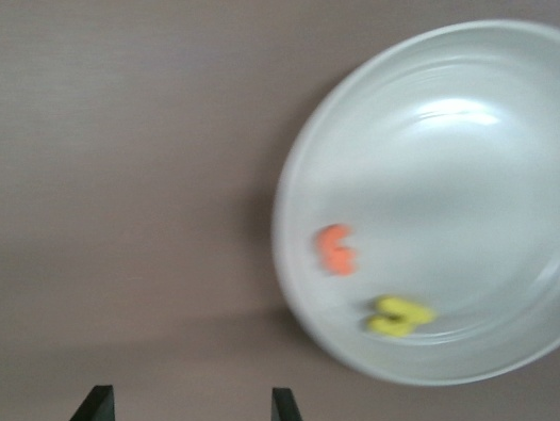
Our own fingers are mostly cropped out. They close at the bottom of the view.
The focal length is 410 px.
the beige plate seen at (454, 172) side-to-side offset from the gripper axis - 14.6 centimeters right
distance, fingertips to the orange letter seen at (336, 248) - 13.2 centimeters
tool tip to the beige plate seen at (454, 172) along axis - 8.4 centimeters
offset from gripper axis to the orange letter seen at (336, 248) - 8.1 centimeters right / 5.5 centimeters up
